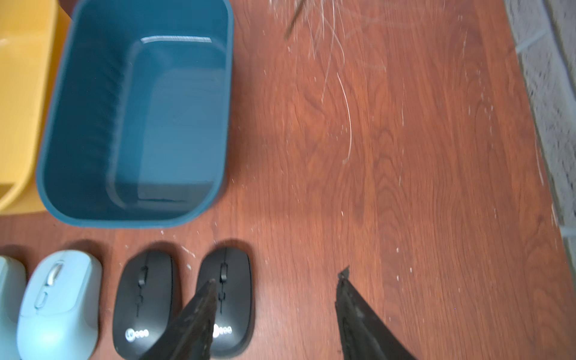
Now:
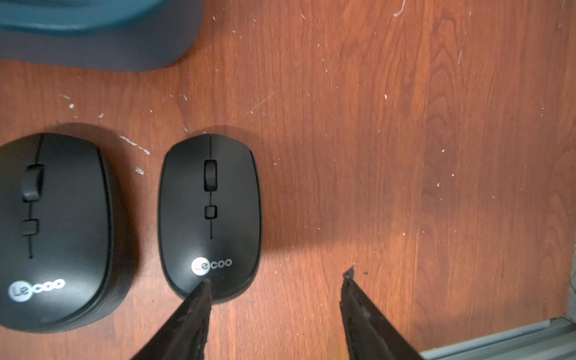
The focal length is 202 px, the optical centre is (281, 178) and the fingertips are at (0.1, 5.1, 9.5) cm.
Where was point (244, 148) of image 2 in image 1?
[245, 255]
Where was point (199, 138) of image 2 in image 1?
[220, 249]
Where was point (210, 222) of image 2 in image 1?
[221, 302]
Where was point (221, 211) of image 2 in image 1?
[227, 296]
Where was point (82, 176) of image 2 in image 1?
[163, 272]
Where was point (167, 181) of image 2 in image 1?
[201, 276]
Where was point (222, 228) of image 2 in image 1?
[227, 306]
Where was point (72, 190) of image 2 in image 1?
[158, 280]
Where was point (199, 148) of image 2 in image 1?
[219, 256]
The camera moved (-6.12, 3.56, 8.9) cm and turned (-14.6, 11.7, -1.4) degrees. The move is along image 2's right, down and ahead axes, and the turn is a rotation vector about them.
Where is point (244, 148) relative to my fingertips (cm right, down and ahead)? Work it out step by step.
Match in image 1: (245, 255)
Lens distortion: small, but non-square pixels can throw off triangulation
Depth by eye ≈ 12.0 cm
Right of the camera ≈ -2.2 cm
Down from the camera ≈ -1.6 cm
Offset = (right, down, depth) − fingertips = (-2.2, -1.6, 12.0) − (0.1, 5.1, 9.5) = (-2.3, -6.7, 2.5) cm
Between the fingers? no
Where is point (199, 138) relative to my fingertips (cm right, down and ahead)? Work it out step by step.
Match in image 1: (220, 249)
Lens distortion: small, but non-square pixels can throw off triangulation
Depth by eye ≈ 11.4 cm
Right of the camera ≈ -4.7 cm
Down from the camera ≈ -2.1 cm
Offset = (right, down, depth) − fingertips = (-4.7, -2.1, 11.4) − (0.1, 5.1, 9.5) = (-4.8, -7.2, 1.9) cm
Between the fingers? no
